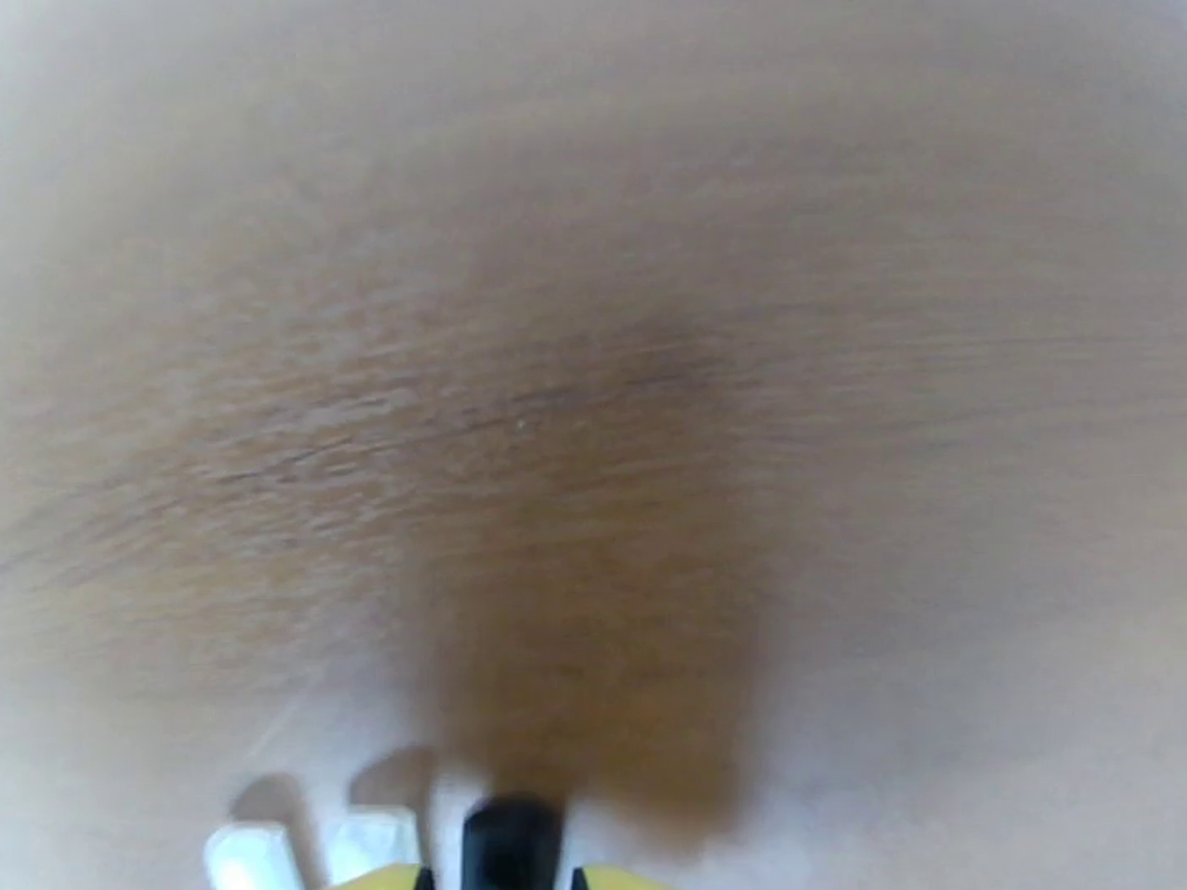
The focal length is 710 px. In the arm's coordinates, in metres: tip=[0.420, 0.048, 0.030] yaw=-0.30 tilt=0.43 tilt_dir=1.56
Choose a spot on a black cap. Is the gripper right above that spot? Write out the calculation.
Black cap: pixel (512, 854)
Where the gripper would land: (541, 844)
Error right in the picture ≈ -0.004 m
Error up in the picture ≈ -0.001 m
Picture right, in the arm's axes = (cos(yaw), sin(yaw)) = (cos(-0.30), sin(-0.30)) = (0.955, -0.296)
Picture up, in the arm's axes = (-sin(yaw), cos(yaw)) = (0.296, 0.955)
Move = error right × picture right + error up × picture up = -0.004 × (0.955, -0.296) + (-0.001) × (0.296, 0.955) = (-0.004, 0.000) m
Target = tip + move = (0.420, 0.048) + (-0.004, 0.000) = (0.416, 0.048) m
Distance to move = √((-0.004)² + 0.000²) = 0.004 m
Lined up (within 0.02 m)? 0.004 < 0.02, so yes
